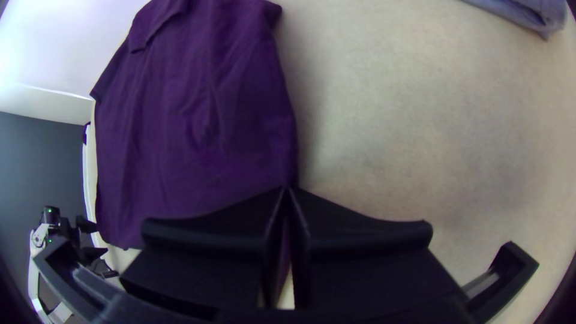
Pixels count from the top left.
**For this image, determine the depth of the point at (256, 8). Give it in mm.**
124 mm

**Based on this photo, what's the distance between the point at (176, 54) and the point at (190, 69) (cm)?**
4 cm

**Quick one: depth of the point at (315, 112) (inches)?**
5 in

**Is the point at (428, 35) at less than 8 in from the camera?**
yep

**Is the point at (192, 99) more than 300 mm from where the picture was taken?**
nope

